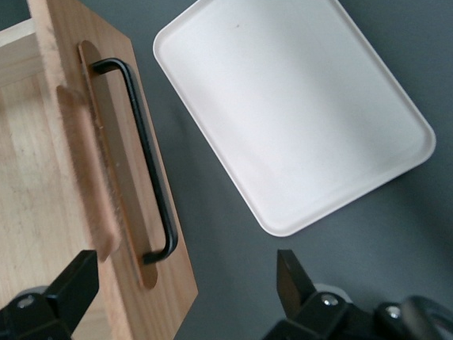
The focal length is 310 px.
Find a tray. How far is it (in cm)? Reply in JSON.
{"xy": [309, 122], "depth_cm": 45.7}
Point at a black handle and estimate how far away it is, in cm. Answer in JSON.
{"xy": [105, 66], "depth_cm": 23.8}
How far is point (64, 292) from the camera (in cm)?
10.7
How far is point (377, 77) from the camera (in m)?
0.43
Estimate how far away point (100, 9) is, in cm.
54.0
